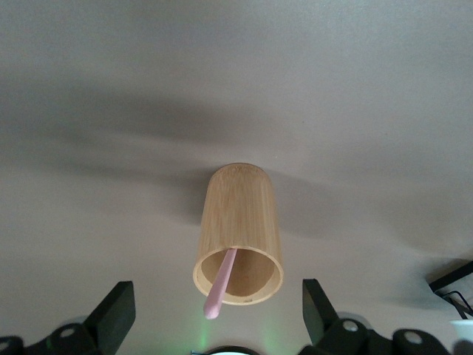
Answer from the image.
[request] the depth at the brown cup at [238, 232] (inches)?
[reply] 9.8 inches.
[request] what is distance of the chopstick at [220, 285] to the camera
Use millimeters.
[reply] 208 millimeters.
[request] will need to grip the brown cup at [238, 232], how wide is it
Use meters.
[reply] 0.076 meters.
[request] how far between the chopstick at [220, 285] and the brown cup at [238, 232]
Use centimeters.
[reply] 5.2 centimeters.
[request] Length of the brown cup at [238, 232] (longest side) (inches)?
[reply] 5.7 inches.
